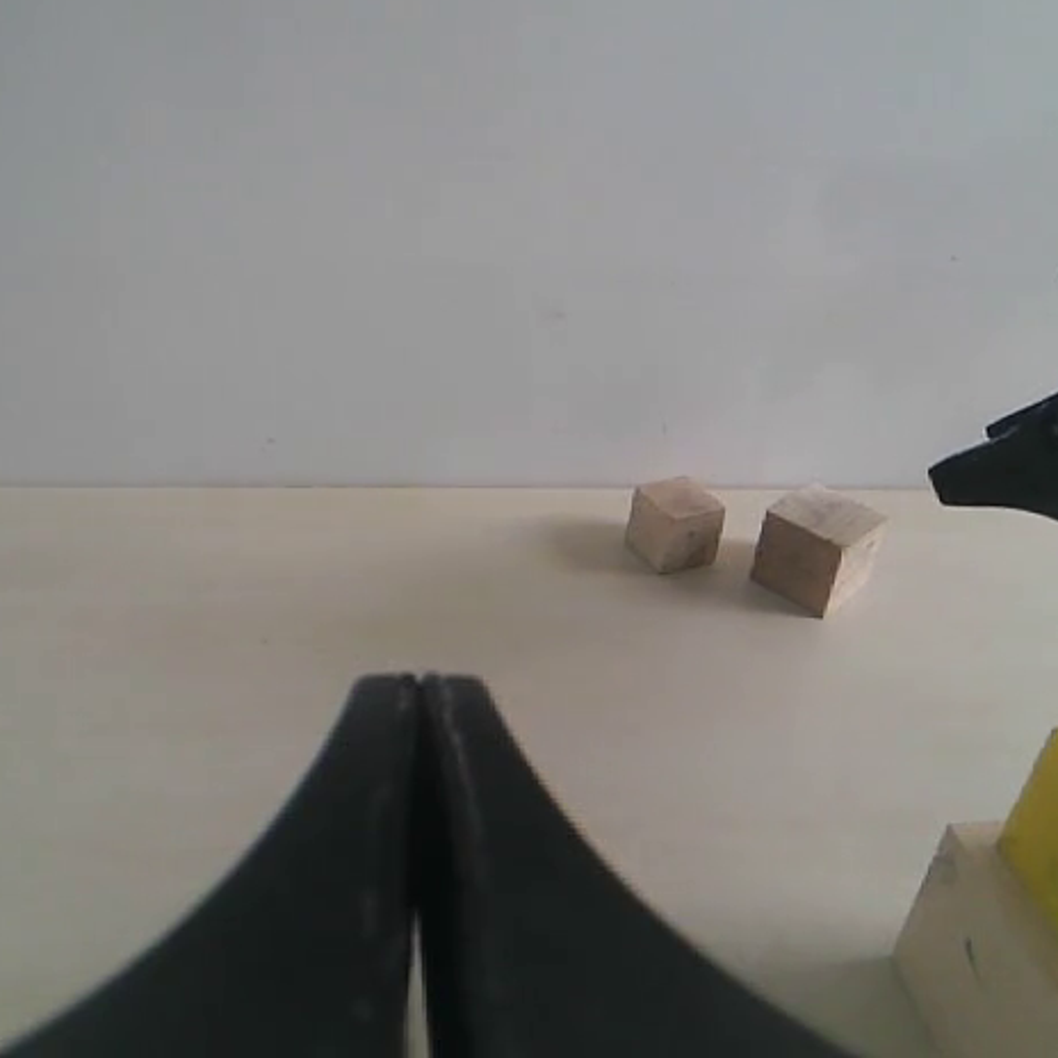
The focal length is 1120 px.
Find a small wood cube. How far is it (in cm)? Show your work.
Pixel: (819, 539)
Edge pixels: (764, 522), (868, 574)
Span in pixels = sqrt((868 - 764)^2 + (574 - 522)^2) = 116 px
Real span: about 6.9 cm
Distance = focal length * real span / span in pixels = 1120 * 6.9 / 116 = 66.6 cm
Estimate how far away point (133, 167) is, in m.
0.610
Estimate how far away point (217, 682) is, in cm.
57.0
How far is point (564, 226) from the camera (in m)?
0.647
